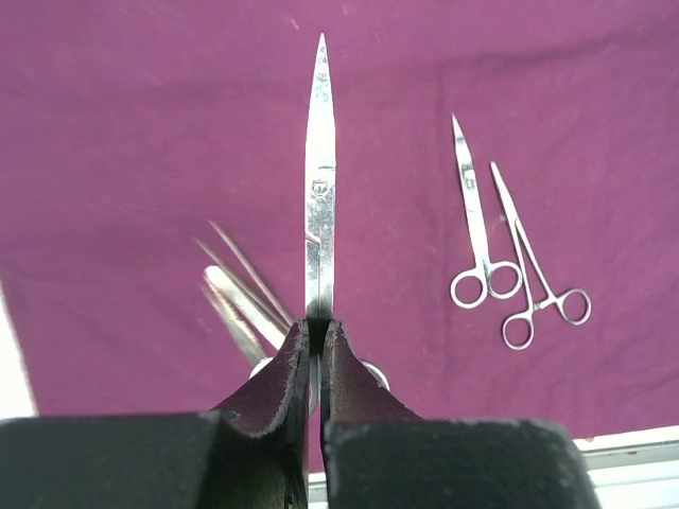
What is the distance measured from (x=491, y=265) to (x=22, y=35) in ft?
1.083

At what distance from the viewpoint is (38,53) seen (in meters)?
0.245

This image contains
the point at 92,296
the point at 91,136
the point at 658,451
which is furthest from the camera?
the point at 658,451

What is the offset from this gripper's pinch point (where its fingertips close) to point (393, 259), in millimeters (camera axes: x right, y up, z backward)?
(41, 24, -142)

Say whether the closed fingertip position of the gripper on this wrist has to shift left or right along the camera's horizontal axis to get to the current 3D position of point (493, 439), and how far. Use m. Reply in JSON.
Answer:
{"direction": "right", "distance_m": 0.020}

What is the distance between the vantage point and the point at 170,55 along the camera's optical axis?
0.251 meters

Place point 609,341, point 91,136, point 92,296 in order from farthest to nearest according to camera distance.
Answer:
point 609,341 → point 92,296 → point 91,136

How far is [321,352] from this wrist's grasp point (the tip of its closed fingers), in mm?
37

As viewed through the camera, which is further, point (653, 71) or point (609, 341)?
point (609, 341)

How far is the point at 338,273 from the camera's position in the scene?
0.289 m

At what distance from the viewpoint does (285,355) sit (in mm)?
108

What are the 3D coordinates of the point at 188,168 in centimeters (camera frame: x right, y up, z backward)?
(-10.2, 5.8, -26.6)

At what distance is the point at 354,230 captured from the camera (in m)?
0.283

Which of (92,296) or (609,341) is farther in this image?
(609,341)

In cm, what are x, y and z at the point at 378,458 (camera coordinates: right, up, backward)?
(0.2, -1.5, -3.1)

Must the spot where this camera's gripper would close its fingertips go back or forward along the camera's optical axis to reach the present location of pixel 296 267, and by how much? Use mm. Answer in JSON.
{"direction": "forward", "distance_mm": 137}

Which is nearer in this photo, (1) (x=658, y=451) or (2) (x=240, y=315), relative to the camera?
(2) (x=240, y=315)

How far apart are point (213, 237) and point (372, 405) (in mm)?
225

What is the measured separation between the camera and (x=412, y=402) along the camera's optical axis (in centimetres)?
31.5

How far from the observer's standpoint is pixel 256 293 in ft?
0.942

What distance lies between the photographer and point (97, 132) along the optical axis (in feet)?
0.843

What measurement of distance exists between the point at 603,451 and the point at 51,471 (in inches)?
16.30

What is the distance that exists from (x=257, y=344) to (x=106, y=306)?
0.345 feet

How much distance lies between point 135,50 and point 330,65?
11.9cm

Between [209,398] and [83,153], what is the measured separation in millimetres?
186

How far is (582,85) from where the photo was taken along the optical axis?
0.275 metres

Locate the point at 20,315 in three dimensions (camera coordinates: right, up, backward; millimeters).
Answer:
(-221, -39, -277)
